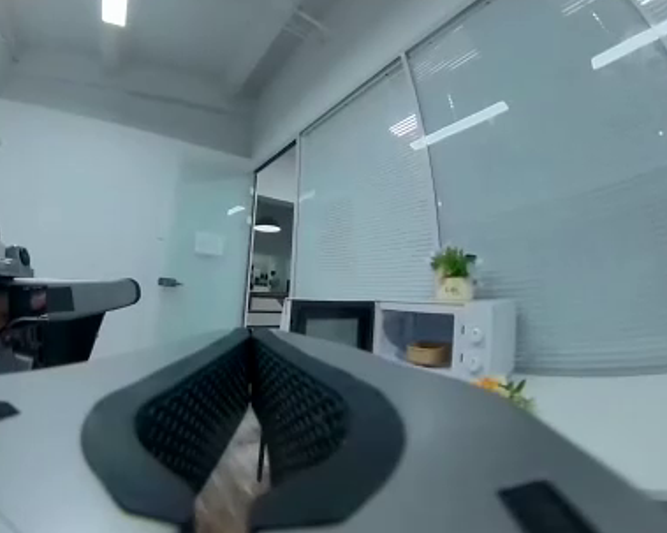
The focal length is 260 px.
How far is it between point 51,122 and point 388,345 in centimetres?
318.3

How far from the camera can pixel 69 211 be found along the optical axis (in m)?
1.526

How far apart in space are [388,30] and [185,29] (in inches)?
74.93

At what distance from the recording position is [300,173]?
200.9cm

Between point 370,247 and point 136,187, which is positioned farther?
point 136,187

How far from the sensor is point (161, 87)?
6.621 feet

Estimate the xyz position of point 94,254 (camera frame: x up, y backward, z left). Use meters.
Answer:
(-0.008, -1.691, 1.995)

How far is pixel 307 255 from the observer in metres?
1.896

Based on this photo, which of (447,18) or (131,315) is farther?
(131,315)

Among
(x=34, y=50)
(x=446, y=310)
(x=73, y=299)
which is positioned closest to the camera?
(x=73, y=299)

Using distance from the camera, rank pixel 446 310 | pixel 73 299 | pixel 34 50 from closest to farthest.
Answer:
pixel 73 299, pixel 446 310, pixel 34 50

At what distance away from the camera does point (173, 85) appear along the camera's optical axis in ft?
6.918

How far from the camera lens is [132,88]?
5.951ft

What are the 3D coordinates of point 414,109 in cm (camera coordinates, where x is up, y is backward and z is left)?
(77.6, -125.9, -46.3)

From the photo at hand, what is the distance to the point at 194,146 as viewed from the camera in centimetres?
229.3

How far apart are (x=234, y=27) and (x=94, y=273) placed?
8.709 ft

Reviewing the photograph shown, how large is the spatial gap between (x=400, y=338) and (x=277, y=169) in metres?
2.045

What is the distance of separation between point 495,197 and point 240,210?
7.497ft

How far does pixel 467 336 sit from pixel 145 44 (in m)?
3.338

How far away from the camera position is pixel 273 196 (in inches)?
109.71

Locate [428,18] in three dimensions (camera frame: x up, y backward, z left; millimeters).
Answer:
(1290, -1105, -637)

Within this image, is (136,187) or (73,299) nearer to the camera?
(73,299)

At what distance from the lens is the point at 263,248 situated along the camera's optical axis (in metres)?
2.731
